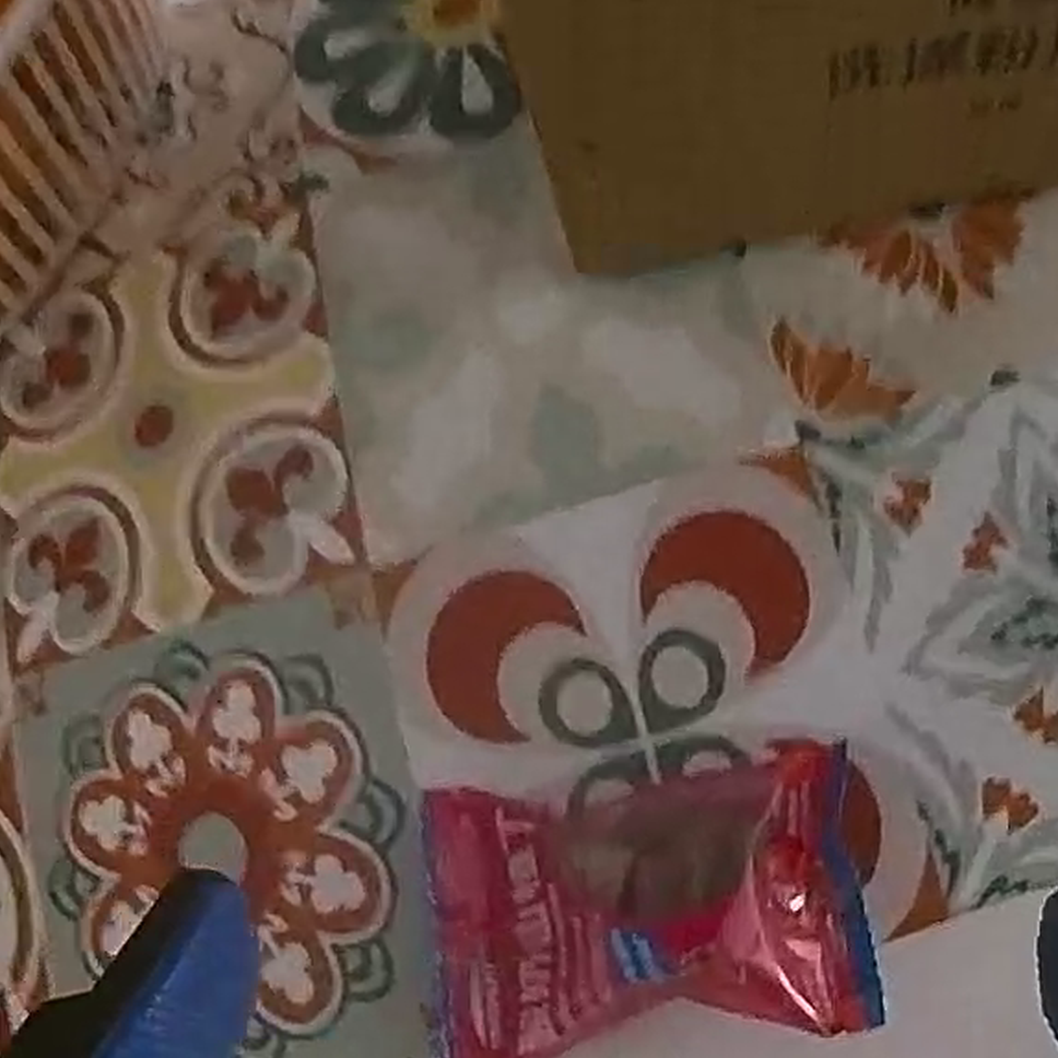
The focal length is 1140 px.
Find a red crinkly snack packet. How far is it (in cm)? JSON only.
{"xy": [716, 889], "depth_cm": 18.5}
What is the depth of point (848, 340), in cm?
23.8
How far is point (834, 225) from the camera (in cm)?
23.8
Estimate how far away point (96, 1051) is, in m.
0.079
